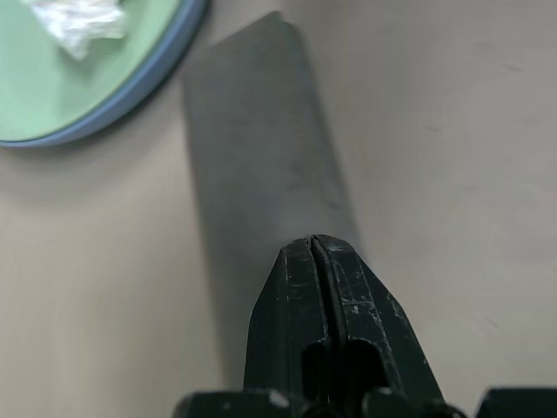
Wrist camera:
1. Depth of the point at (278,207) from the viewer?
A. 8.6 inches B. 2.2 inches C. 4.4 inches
C
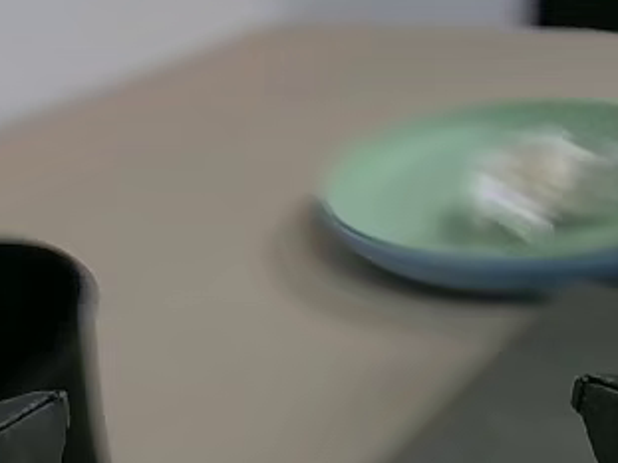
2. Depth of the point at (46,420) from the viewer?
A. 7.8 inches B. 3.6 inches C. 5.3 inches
B
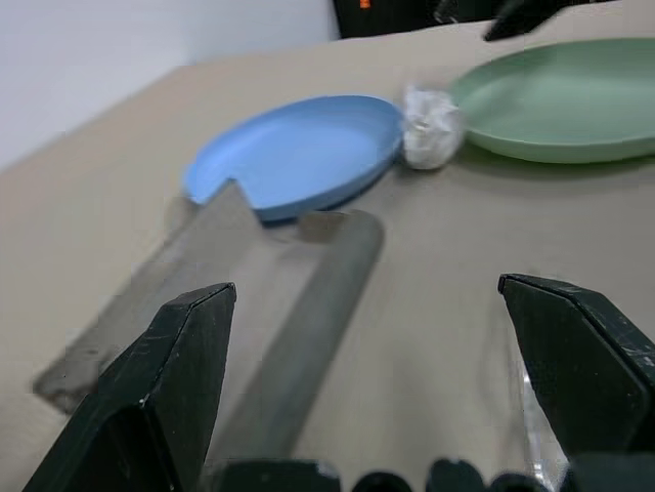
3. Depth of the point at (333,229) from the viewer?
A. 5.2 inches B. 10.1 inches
B
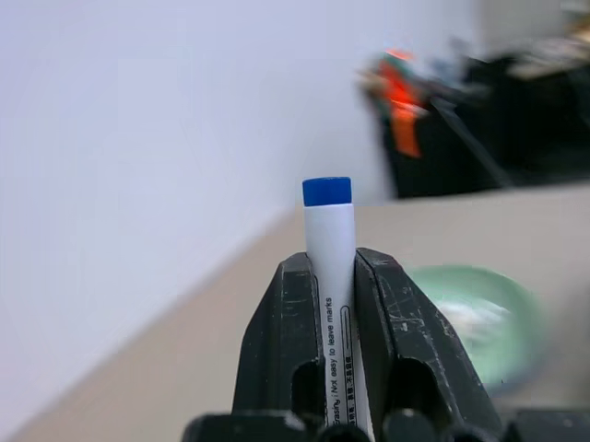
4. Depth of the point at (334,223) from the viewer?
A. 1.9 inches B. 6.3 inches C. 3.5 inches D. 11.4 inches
C
